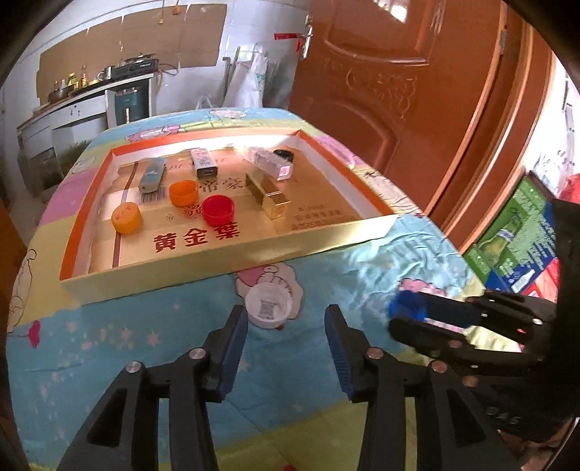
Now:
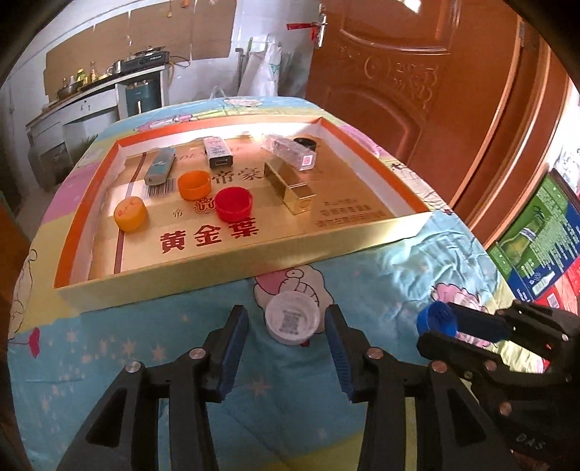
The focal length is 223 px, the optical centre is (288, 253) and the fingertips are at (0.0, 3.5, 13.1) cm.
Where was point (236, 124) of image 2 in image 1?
[221, 137]
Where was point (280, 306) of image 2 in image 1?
[258, 296]
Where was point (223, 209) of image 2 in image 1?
[209, 215]
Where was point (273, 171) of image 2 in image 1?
[253, 181]
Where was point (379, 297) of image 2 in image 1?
[346, 290]
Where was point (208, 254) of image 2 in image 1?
[196, 253]
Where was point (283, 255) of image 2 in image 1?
[260, 253]
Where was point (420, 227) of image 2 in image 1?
[387, 229]
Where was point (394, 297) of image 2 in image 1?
[360, 290]
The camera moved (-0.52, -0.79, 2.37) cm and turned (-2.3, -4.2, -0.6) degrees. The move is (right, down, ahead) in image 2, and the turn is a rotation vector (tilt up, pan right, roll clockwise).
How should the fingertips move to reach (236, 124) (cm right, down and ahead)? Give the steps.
Same point in image 1: (221, 137)
Lens distortion: too large to triangulate
Estimated depth ≈ 26.0 cm
Right of the camera ≈ -7.0 cm
Down from the camera ≈ -17.5 cm
Offset = (right, down, depth) - fingertips = (-7.0, -17.5, 26.0) - (0.0, 3.5, 13.1) = (-7.0, -21.0, 12.9) cm
Between the fingers? no
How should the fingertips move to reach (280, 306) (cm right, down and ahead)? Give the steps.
Same point in image 1: (258, 296)
Lens distortion: small
With the camera's turn undone = (258, 296) rotated by (2.3, 4.2, 0.6) degrees = (274, 286)
Shift in y = 286 - 306 = -20 px
Pixels from centre = 286 - 253 = 33 px
Depth = (focal length × move down - pixels from centre × move ahead) / shift = (223 × (-0.79) - 33 × 2.37) / (-20) = (-176.17 - 78.21) / (-20) = -254.38 / (-20) = 12.7 cm
Right of the camera = (x - centre x) × depth / focal length = (280 - 288) × 12.7 / 223 = -0.5 cm
Down from the camera = (y - centre y) × depth / focal length = (306 - 253) × 12.7 / 223 = 3.0 cm
Offset = (right, down, depth) - fingertips = (-0.5, 3.0, 12.7) - (0.0, 3.5, 13.1) = (-0.5, -0.5, -0.4) cm
Between the fingers? yes
